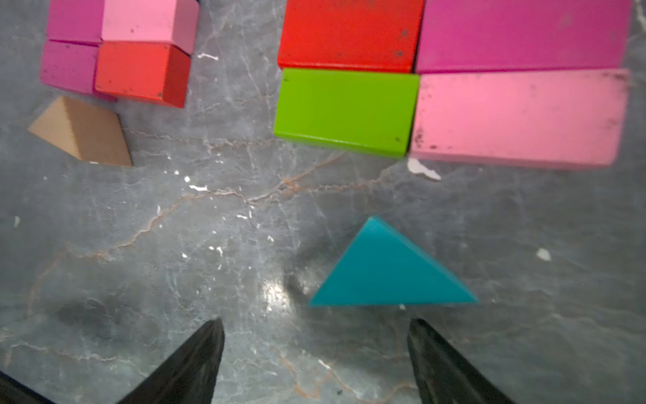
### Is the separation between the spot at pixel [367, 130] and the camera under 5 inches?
Yes

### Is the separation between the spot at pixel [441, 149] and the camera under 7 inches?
Yes

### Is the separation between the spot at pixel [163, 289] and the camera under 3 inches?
No

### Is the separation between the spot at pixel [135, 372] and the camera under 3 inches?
No

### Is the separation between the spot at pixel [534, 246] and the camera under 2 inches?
No

